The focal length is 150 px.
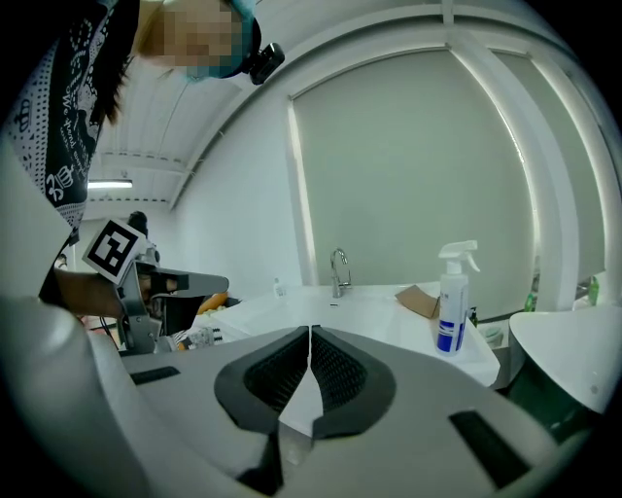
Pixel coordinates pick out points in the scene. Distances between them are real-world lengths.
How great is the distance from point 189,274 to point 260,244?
3.376 ft

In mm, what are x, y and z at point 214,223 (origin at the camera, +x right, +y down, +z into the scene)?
(-1219, -366, 1591)

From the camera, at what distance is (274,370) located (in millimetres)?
66

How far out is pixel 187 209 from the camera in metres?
2.24

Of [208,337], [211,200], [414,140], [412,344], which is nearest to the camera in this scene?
[412,344]

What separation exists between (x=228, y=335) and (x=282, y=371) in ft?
2.36

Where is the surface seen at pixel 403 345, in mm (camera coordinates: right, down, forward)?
(238, 242, 301)

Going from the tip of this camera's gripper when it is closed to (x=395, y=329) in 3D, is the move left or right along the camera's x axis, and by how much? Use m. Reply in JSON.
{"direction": "right", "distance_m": 0.272}

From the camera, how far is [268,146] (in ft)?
3.40

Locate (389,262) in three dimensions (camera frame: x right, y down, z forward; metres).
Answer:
(0.464, 0.058, 0.812)

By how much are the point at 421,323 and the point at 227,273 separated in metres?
1.71

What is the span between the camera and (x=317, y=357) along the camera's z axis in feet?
0.30

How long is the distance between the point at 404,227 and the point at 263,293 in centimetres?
114.9

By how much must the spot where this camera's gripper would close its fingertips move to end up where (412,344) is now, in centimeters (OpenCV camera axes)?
(26.6, 18.5, 18.6)

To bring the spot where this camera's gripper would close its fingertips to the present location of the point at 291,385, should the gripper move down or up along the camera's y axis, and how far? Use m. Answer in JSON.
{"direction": "down", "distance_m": 0.036}

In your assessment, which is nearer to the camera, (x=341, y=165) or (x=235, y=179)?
(x=341, y=165)

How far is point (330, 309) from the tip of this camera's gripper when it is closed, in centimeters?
59.5

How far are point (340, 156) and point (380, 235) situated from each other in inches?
24.24

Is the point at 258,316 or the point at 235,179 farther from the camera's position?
the point at 235,179

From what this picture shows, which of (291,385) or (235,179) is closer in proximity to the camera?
(291,385)

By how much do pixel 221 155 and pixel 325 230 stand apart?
1.72m

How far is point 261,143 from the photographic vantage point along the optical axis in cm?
107.6

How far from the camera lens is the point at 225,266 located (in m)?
1.49

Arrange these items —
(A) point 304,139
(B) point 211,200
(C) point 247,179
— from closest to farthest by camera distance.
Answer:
(A) point 304,139 < (C) point 247,179 < (B) point 211,200

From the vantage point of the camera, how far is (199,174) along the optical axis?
1.86 m

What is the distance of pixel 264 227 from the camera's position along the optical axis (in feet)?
3.63

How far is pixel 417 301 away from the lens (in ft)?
1.62
